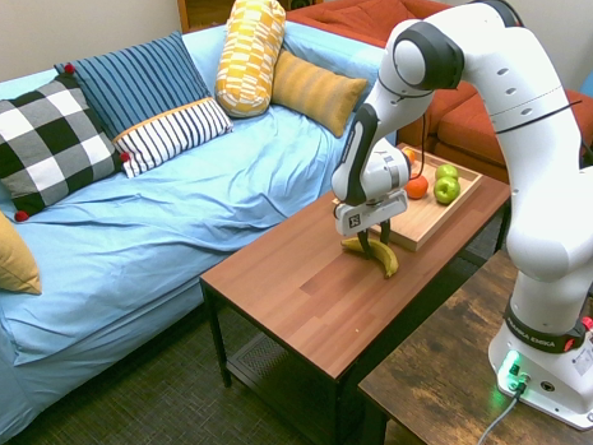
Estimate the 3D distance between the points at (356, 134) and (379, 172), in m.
0.121
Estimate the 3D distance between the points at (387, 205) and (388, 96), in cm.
40.1
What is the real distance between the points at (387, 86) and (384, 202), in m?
0.406
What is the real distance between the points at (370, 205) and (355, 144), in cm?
26.1
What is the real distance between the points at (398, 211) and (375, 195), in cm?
22.6
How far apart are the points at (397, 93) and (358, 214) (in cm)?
40.1
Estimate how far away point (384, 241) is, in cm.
131.7
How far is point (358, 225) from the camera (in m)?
1.233
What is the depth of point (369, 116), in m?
0.945
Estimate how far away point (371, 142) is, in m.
0.962
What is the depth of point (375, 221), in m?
1.256
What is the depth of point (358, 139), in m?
0.984
